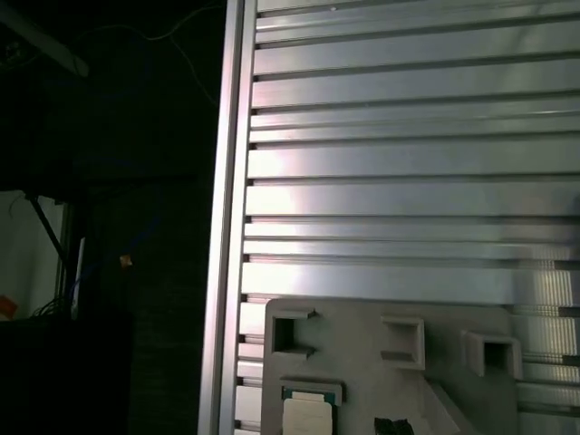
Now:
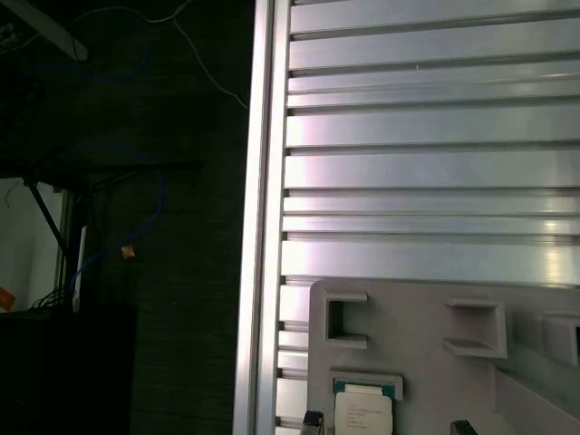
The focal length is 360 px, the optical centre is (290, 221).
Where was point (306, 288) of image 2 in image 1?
[263, 305]
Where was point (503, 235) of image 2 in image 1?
[441, 258]
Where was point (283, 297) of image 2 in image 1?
[243, 313]
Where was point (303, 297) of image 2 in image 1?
[260, 313]
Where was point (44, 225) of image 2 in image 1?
[45, 235]
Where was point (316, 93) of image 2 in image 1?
[276, 129]
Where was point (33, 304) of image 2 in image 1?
[33, 312]
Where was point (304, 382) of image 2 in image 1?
[260, 389]
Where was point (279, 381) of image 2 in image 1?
[238, 388]
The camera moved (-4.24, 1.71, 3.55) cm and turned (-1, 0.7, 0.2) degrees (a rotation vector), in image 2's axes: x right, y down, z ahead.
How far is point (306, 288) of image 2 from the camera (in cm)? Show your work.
Match in image 1: (263, 305)
Lens distortion: small
Corrected for the turn = (263, 305) rotated by (1, -0.7, -0.2) degrees = (259, 299)
Disparity in x = 259 - 306 = -47 px
Pixels from centre = 259 - 290 = -31 px
Depth = (focal length * move right - pixels from centre * move ahead) / disparity = (360 * (-4.24) - (-31) * 3.55) / (-47) = (-1526.4 - (-110.05)) / (-47) = -1416.35 / (-47) = 30.1 cm
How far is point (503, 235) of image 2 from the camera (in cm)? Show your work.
Match in image 1: (441, 258)
Lens distortion: small
Corrected for the turn = (441, 258) rotated by (1, -0.7, -0.2) degrees = (436, 251)
Disparity in x = 436 - 503 = -67 px
Pixels from centre = 436 - 290 = 146 px
Depth = (focal length * move right - pixels from centre * move ahead) / disparity = (360 * (-4.24) - 146 * 3.55) / (-67) = (-1526.4 - 518.3) / (-67) = -2044.7 / (-67) = 30.5 cm
